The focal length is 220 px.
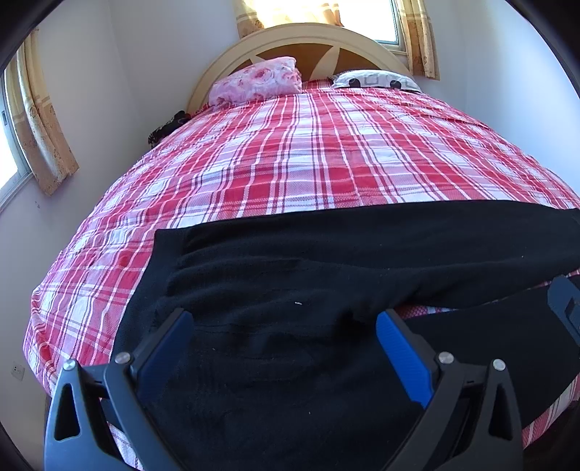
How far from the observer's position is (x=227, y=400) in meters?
0.134

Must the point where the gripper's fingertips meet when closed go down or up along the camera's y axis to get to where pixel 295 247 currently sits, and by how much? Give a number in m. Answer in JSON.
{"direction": "up", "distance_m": 0.035}

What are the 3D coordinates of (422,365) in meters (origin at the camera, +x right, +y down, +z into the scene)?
(0.052, 0.045, 0.063)

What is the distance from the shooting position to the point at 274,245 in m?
0.238

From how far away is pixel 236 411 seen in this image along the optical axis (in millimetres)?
129

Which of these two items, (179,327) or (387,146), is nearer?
(179,327)

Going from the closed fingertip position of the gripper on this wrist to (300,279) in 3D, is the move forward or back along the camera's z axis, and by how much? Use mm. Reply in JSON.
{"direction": "forward", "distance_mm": 74}

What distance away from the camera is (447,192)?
250mm

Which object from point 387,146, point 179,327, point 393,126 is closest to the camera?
point 179,327

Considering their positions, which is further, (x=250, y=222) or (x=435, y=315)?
(x=250, y=222)

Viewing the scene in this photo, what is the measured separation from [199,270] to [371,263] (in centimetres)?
18.0

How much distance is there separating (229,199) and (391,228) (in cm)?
24.1

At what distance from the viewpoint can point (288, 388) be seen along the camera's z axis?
13.5cm

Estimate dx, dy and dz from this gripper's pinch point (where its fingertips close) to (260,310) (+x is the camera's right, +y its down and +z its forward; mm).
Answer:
(-20, 19, 54)

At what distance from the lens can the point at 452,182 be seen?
10.55 inches

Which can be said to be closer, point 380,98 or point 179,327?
point 179,327

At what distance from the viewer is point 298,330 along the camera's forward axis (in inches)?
6.33

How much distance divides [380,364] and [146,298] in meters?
0.243

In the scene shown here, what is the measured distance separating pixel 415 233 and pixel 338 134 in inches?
14.04

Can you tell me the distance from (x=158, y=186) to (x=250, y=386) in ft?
1.554

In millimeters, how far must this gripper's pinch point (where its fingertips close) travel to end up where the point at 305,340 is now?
45

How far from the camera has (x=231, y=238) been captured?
0.260 meters

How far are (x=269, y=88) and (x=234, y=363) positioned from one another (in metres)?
1.263

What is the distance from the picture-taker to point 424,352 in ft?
0.227

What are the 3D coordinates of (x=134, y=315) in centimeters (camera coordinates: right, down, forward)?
(-16.8, 7.6, 20.0)

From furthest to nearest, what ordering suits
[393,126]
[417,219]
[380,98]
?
[380,98] → [393,126] → [417,219]

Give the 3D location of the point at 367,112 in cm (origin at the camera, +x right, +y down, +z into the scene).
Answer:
(27.7, -44.7, 59.8)
